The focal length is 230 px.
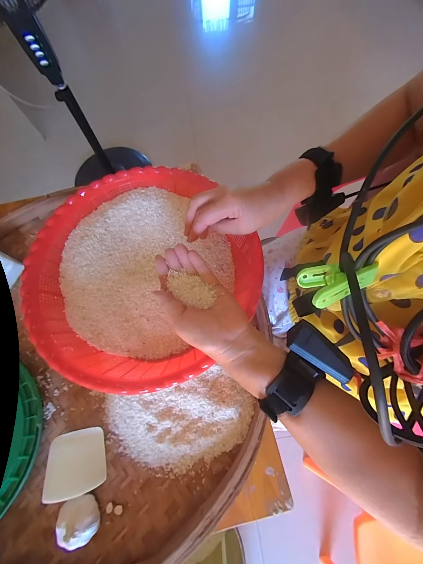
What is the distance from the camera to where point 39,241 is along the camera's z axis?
0.37m

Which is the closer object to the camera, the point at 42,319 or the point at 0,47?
the point at 42,319

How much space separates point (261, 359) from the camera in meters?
0.25

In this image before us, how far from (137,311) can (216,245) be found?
0.18 metres

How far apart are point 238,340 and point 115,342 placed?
23.5 cm

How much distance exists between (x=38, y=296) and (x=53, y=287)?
3.0cm

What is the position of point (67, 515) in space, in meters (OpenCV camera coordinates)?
(-0.207, 0.336, 0.329)

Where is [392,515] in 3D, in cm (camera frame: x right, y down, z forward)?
(15.2, 19.5, 19.2)

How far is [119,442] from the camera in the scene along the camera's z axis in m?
0.38

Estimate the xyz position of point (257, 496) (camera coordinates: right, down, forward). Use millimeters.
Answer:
(73, 340, 363)

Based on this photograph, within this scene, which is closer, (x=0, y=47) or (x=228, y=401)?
(x=228, y=401)

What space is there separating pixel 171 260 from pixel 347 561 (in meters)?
1.17

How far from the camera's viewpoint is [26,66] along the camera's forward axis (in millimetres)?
882

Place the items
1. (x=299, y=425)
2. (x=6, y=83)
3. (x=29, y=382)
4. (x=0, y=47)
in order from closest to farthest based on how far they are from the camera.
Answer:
(x=299, y=425) < (x=29, y=382) < (x=0, y=47) < (x=6, y=83)

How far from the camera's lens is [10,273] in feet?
1.47

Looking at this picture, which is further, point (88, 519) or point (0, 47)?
point (0, 47)

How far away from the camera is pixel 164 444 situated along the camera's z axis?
0.37 m

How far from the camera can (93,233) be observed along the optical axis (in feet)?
1.30

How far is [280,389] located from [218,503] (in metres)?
0.24

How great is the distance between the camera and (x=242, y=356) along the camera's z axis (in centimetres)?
24.7

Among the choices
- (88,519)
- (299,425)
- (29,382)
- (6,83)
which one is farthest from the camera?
(6,83)

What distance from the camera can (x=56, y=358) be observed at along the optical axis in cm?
31.1

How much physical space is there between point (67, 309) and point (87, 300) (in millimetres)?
38
